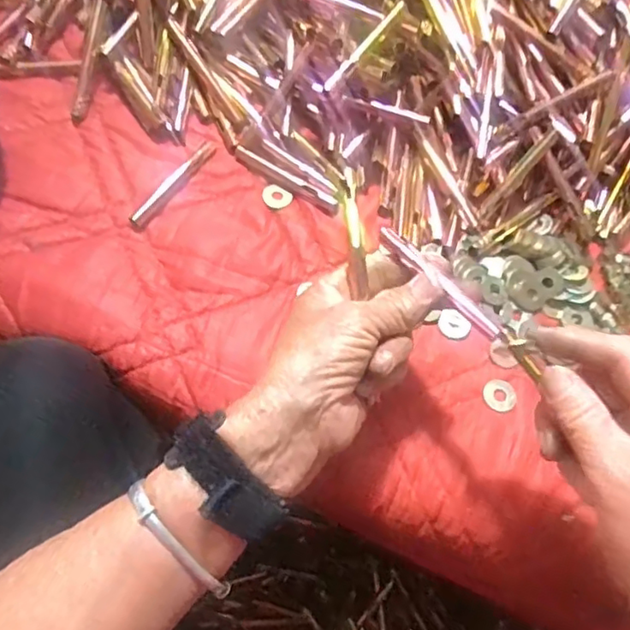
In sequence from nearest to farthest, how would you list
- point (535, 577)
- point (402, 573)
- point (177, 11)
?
point (535, 577) → point (177, 11) → point (402, 573)

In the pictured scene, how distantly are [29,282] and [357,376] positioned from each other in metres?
0.241

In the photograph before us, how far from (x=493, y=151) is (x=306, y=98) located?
5.92 inches

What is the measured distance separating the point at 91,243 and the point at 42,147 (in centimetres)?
8.7

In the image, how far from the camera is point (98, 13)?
45.2cm

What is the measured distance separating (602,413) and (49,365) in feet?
1.016

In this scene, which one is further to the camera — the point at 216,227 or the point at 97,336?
the point at 216,227

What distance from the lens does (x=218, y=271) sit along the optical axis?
414 mm

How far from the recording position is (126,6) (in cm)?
46.2

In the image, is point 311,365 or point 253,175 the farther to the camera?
point 253,175

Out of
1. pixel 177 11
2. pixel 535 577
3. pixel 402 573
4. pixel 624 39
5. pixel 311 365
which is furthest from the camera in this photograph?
pixel 402 573

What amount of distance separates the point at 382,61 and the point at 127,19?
0.201m

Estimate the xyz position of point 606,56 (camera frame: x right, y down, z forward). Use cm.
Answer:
(21.1, -18.7, 42.8)

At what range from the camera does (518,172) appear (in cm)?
43.5

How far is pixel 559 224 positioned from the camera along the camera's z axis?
444 mm

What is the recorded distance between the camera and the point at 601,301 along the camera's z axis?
0.419 m

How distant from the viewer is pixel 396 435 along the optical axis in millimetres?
381

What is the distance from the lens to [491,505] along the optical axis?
363mm

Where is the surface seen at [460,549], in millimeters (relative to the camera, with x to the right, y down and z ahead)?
(91, 146, 368)

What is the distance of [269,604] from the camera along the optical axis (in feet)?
2.231

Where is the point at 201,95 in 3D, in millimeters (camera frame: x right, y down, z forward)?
(-88, -171, 462)

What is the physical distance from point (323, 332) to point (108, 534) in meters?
0.138

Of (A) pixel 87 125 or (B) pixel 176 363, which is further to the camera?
(A) pixel 87 125
